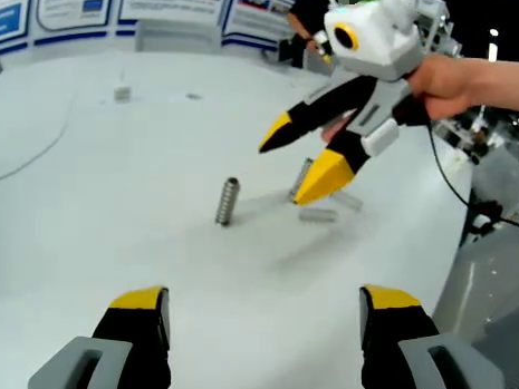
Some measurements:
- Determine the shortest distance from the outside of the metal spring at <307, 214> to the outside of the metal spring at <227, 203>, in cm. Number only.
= 8.7
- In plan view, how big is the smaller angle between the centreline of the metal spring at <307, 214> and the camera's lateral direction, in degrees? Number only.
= 1
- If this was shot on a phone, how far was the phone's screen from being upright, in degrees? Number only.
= 39
